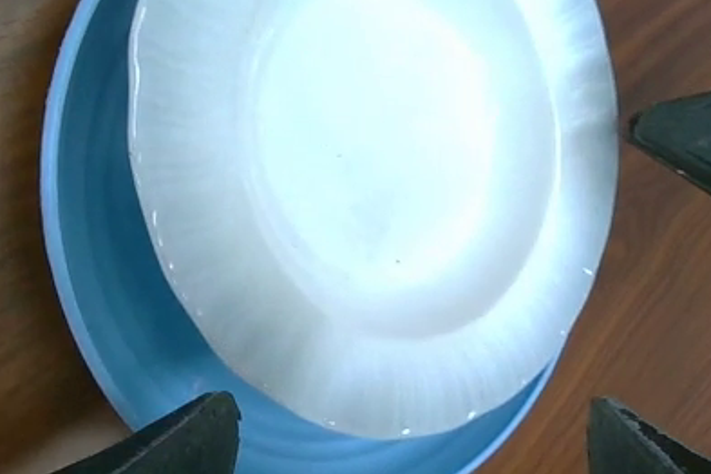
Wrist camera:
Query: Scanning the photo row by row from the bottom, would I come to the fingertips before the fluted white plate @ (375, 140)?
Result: yes
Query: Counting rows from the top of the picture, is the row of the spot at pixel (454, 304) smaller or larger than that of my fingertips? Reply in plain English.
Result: The row number is smaller for the spot at pixel (454, 304).
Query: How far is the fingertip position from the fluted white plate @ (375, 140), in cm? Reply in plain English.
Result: approx 10.8 cm
